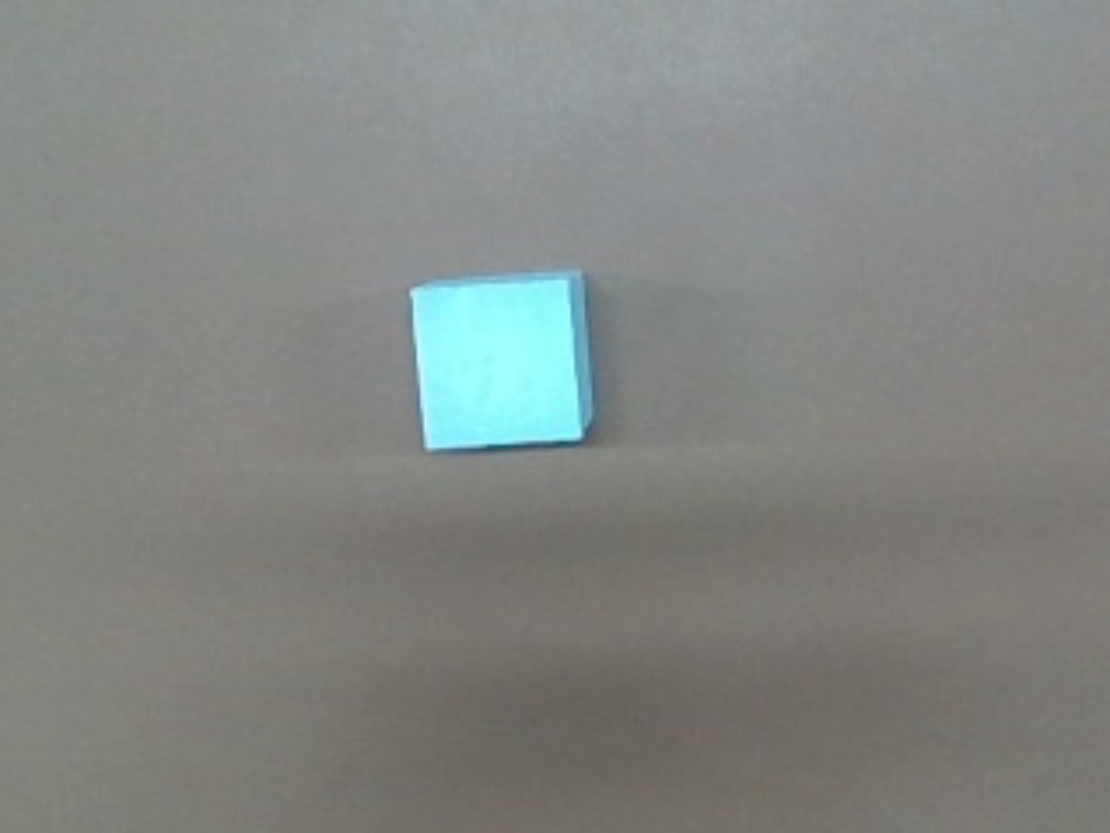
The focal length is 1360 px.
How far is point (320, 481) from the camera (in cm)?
57.2
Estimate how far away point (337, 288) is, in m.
0.558
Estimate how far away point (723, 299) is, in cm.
55.7
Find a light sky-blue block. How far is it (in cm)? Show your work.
Position in the image: (502, 348)
Edge pixels: (416, 368), (587, 354)
Size in pixels = sqrt((587 - 416)^2 + (368 - 354)^2) = 172 px
Real size: about 6.5 cm
Depth = focal length * real size / size in pixels = 1360 * 6.5 / 172 = 51.4 cm
